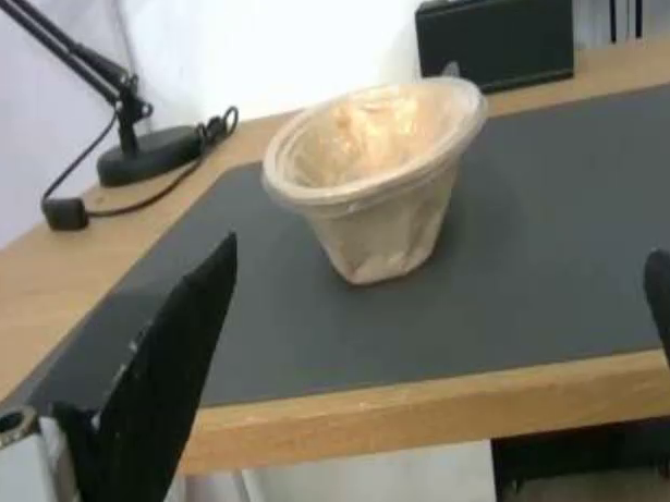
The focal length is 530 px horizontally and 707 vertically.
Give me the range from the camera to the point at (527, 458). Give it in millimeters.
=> roughly 1230 mm
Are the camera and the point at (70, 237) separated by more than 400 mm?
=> yes
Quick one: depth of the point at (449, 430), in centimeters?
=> roughly 26.5 cm
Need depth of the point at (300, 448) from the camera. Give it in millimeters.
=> roughly 286 mm
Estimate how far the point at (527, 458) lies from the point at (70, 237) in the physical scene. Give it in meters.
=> roughly 1.049 m
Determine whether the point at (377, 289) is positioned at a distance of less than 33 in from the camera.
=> yes
